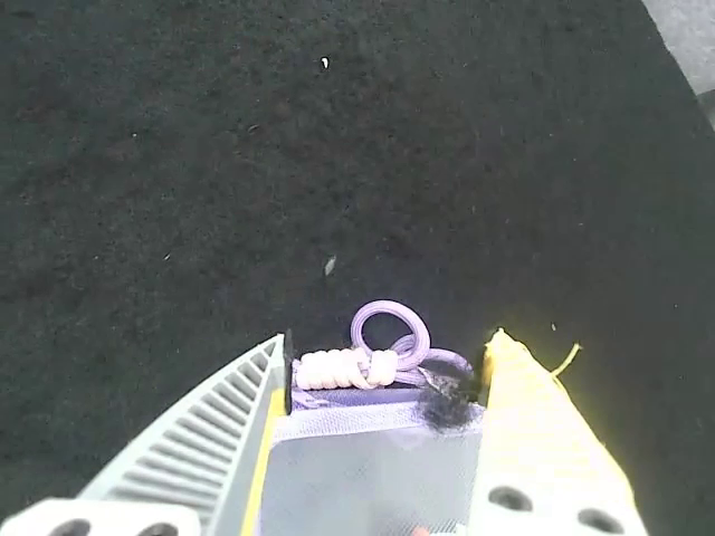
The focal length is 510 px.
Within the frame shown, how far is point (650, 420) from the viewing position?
0.303 meters

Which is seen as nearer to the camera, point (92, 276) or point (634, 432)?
point (92, 276)

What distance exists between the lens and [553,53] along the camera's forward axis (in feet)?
1.040

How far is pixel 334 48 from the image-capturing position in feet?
0.868

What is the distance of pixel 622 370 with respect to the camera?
30.1 centimetres

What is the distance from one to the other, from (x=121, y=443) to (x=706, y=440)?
340 millimetres

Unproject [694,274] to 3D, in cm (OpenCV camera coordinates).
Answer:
(23.1, 0.8, 33.2)

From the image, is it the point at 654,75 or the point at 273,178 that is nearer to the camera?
the point at 273,178

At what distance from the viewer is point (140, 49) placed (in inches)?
9.06

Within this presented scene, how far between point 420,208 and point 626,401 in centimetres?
17.0

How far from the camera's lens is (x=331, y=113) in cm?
25.9

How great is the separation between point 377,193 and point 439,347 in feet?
0.283

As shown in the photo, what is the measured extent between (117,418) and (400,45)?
0.762 feet

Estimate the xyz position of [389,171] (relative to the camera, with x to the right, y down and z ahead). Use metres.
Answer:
(0.024, -0.048, 0.266)

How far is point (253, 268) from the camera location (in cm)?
23.4

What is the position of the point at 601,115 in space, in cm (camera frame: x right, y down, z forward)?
(16.5, -9.3, 32.3)

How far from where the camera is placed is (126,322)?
0.698ft

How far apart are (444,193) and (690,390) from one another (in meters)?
0.206

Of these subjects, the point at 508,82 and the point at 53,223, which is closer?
the point at 53,223

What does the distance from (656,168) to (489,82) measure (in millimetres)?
133

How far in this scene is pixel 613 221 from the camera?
315 mm
